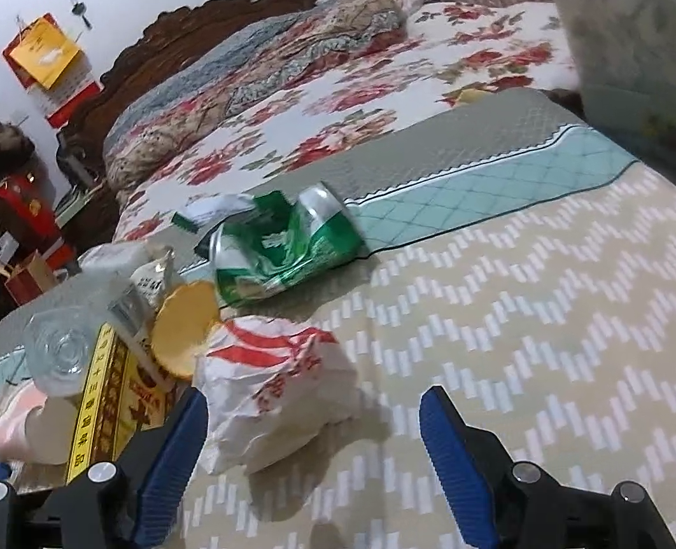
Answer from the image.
I'm trying to figure out how much farther back pixel (36, 127) is than pixel (589, 384). Any idea?
Answer: roughly 1.54m
Looking at this photo, what's the depth of pixel (363, 450)?
Answer: roughly 0.17m
Find the depth of pixel (146, 143).
Answer: roughly 1.23m
Which is closest to the camera between pixel (410, 255) and pixel (166, 91)?
Answer: pixel (410, 255)
the depth at pixel (53, 173)?
Answer: roughly 1.85m
Distance from pixel (410, 255) to pixel (53, 173)?
Answer: roughly 2.43m
What is the direct line distance between pixel (166, 91) and pixel (363, 450)?
Answer: roughly 2.00m
